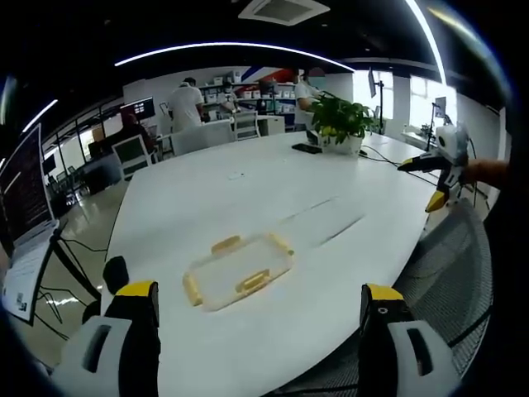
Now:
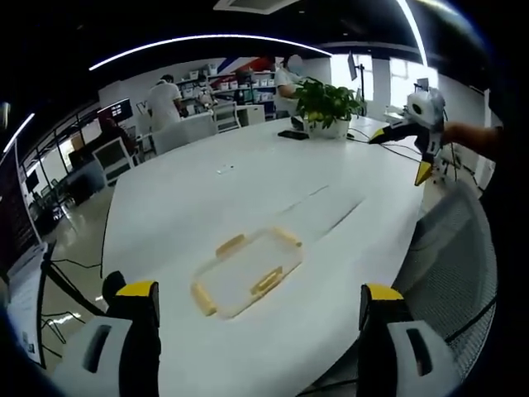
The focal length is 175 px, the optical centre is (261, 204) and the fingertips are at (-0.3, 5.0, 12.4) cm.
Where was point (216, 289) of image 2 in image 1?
[206, 283]
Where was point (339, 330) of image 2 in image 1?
[325, 333]
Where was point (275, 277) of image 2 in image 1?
[262, 278]
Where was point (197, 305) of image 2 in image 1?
[186, 295]
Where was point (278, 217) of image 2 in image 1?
[280, 224]
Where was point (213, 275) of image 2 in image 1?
[206, 270]
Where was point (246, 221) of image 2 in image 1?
[246, 225]
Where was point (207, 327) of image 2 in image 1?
[193, 317]
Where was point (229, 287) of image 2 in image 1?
[218, 283]
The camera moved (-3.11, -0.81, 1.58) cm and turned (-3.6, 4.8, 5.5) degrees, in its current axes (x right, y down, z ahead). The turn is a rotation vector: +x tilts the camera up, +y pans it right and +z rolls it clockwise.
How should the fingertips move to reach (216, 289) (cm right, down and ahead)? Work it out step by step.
In image 1: (206, 283)
Lens distortion: significant, but it mostly cancels in the depth
Without the rotation = (206, 283) rotated by (3.6, -4.8, -5.5) degrees = (199, 278)
Disparity in x = 199 - 216 = -17 px
Pixels from centre = 199 - 261 = -62 px
Depth = (focal length · move right - pixels from centre · move ahead) / disparity = (175 · (-3.11) - (-62) · 1.58) / (-17) = (-544.25 - (-97.96)) / (-17) = -446.29 / (-17) = 26.3 cm
Right of the camera ≈ -7.5 cm
Down from the camera ≈ 14.3 cm
From the fingertips = (right, down, depth) - fingertips = (-7.5, 14.3, 26.3) - (-0.3, 5.0, 12.4) = (-7.2, 9.3, 13.9) cm
If I closed now, would that point be between the fingertips? no
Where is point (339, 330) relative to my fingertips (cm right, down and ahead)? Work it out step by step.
In image 1: (325, 333)
Lens distortion: too large to triangulate
Depth ≈ 17.7 cm
Right of the camera ≈ 10.7 cm
Down from the camera ≈ 17.3 cm
From the fingertips = (right, down, depth) - fingertips = (10.7, 17.3, 17.7) - (-0.3, 5.0, 12.4) = (11.0, 12.3, 5.3) cm
If I closed now, would that point be between the fingertips? no
